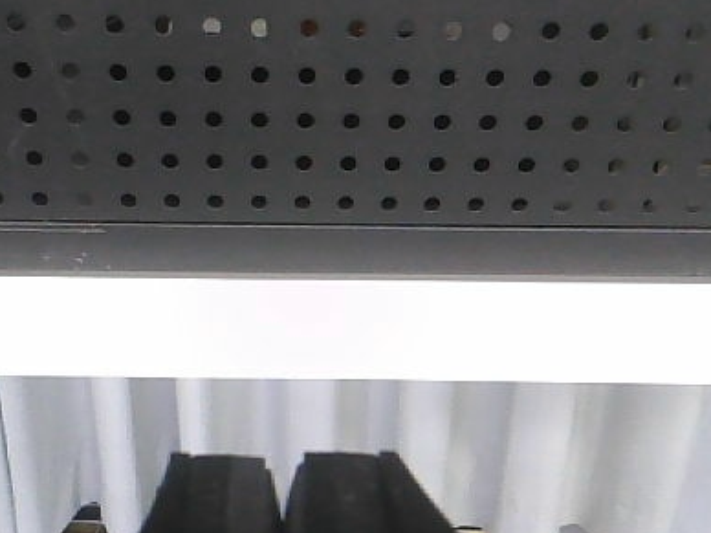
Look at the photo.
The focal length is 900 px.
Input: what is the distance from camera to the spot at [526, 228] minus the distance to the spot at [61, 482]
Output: -93.1 centimetres
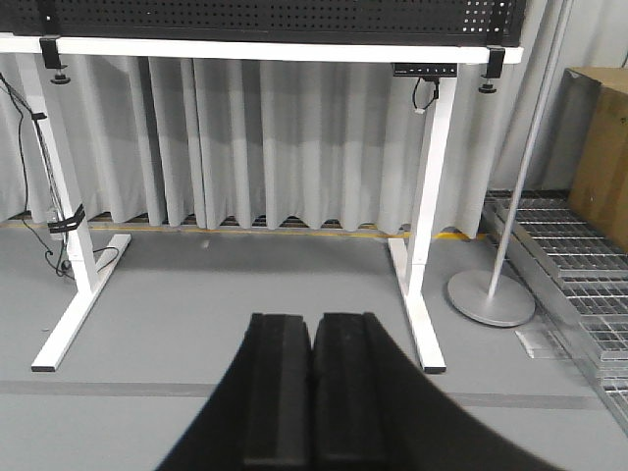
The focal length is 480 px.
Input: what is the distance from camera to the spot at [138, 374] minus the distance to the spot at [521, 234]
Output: -36.4 centimetres
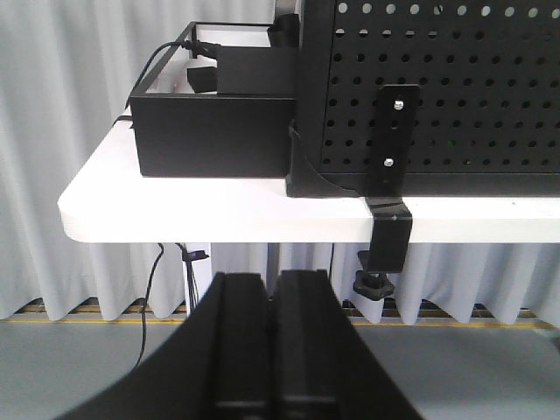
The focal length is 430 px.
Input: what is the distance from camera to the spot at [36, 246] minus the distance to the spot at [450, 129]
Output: 88.8 centimetres
